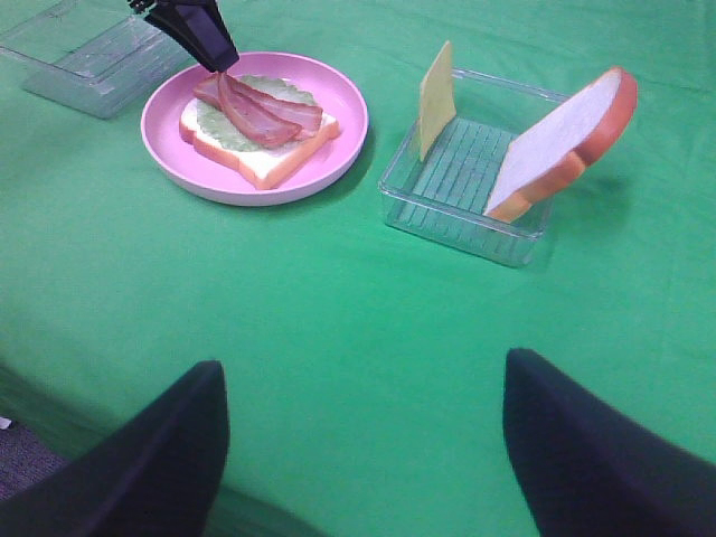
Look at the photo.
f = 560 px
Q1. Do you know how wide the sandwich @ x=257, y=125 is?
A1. About 12.7 cm across.

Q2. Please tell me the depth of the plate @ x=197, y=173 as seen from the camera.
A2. About 49.8 cm from the camera.

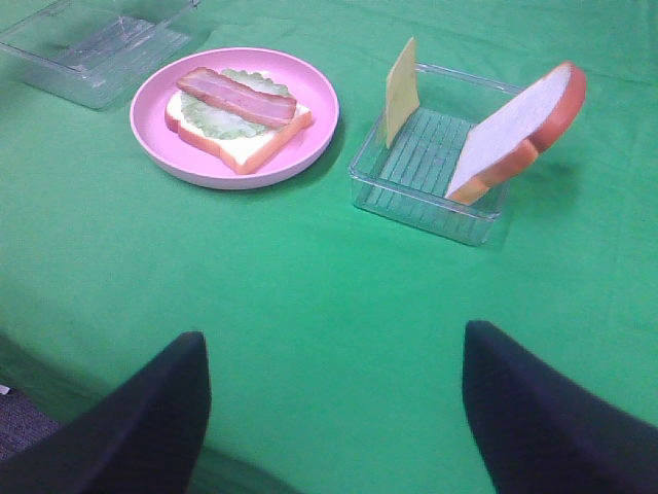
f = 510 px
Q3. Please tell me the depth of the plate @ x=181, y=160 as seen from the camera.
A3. About 49.7 cm from the camera.

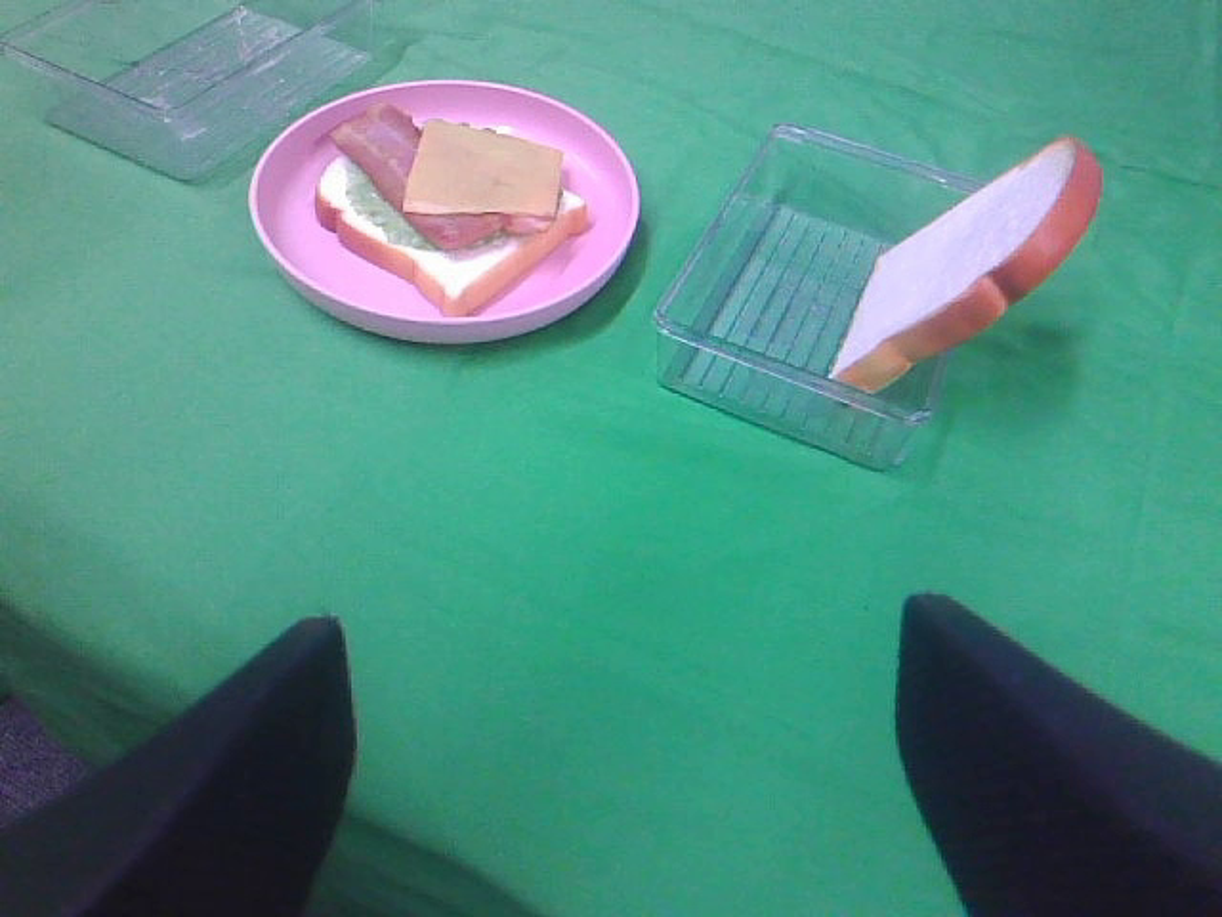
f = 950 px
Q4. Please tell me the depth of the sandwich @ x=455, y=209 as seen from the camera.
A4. About 49.7 cm from the camera.

